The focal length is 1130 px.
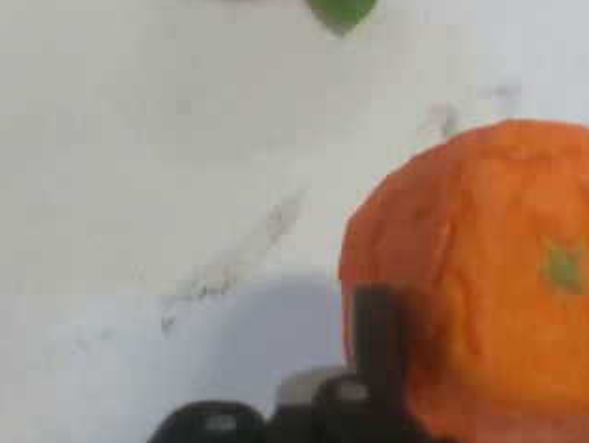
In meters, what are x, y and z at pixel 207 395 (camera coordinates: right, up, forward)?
(-0.022, -0.044, 0.291)

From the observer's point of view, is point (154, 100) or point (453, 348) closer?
point (453, 348)

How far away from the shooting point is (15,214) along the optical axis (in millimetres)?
293

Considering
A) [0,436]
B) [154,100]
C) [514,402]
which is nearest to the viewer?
[514,402]

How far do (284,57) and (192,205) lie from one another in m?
0.05

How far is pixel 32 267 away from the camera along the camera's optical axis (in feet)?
0.95

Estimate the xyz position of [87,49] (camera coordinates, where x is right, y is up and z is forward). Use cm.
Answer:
(-5.6, 4.6, 30.5)

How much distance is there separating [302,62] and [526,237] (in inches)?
6.06

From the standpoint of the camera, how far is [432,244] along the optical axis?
17.6 cm

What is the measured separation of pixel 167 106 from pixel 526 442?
159 mm

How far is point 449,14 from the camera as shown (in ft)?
1.07

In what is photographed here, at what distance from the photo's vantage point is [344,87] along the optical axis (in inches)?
12.44

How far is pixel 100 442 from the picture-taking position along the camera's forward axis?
28.4 centimetres

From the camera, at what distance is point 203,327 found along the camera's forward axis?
0.967ft

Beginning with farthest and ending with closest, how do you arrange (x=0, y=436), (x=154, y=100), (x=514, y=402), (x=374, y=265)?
(x=154, y=100) > (x=0, y=436) > (x=374, y=265) > (x=514, y=402)

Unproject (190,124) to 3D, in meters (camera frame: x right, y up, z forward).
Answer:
(-0.028, 0.026, 0.306)

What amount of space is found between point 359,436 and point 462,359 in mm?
47

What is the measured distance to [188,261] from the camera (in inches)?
11.71

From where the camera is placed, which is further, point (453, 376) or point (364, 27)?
point (364, 27)

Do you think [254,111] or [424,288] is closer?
[424,288]

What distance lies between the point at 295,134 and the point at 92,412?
0.09 m

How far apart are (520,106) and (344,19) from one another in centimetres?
5.7

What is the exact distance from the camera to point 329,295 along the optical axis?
0.991ft
